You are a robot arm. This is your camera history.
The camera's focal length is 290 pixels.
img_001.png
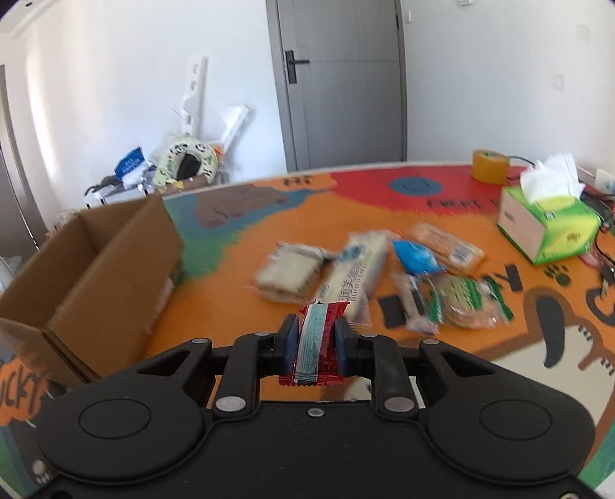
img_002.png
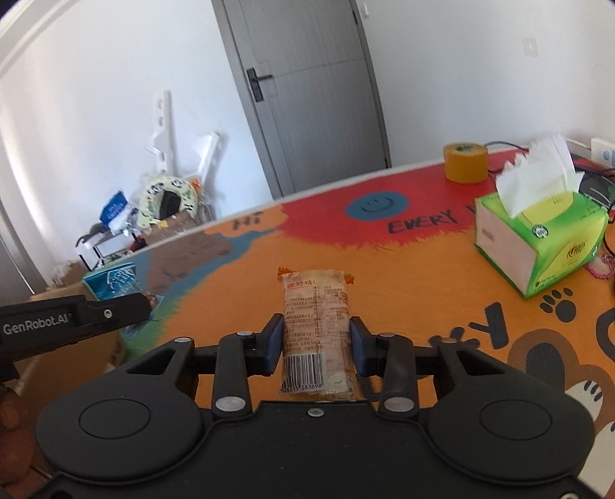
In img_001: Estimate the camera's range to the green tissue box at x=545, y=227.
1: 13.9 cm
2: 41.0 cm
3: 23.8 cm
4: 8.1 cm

3

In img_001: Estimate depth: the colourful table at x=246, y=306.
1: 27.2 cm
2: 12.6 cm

1

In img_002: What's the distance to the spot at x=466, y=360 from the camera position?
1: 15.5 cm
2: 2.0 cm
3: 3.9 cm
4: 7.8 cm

4

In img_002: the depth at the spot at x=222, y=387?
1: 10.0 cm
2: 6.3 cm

2

